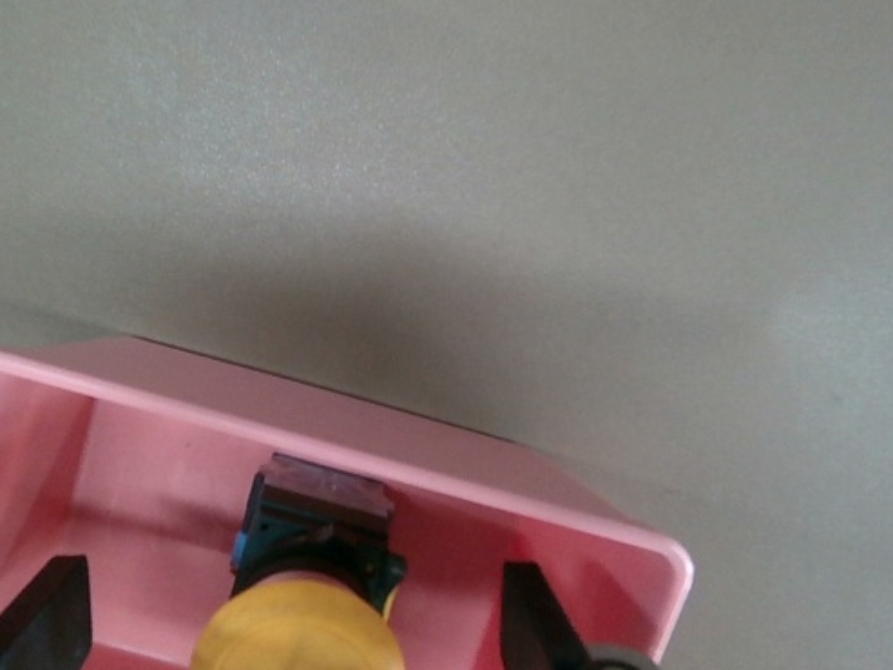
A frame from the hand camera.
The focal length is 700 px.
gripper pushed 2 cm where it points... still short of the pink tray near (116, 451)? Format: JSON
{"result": true}
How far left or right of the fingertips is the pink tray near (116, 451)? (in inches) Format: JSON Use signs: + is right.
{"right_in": -2.1}
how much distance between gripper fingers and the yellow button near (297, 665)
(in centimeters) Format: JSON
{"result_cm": 4.4}
